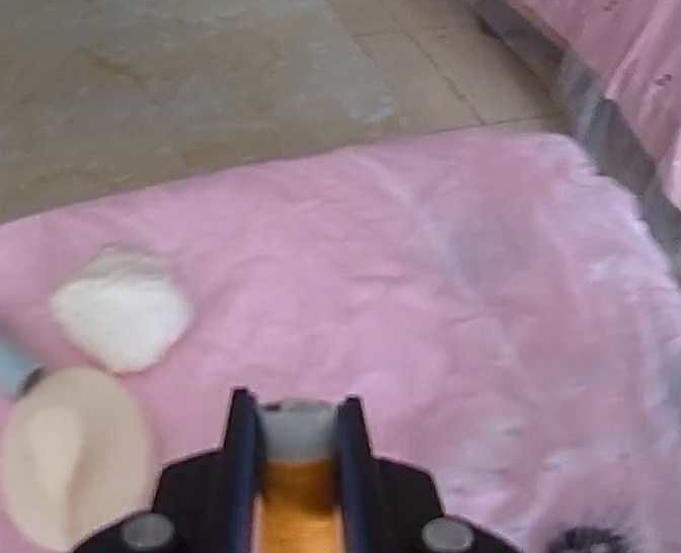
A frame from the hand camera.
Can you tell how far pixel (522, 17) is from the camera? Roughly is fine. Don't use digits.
One hundred sixty-two centimetres.

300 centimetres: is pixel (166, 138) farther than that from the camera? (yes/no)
No.

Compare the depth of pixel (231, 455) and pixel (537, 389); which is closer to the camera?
Pixel (231, 455).

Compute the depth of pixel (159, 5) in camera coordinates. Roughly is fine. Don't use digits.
One hundred eighty-eight centimetres.

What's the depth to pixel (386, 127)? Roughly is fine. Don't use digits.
One hundred fifty-six centimetres.

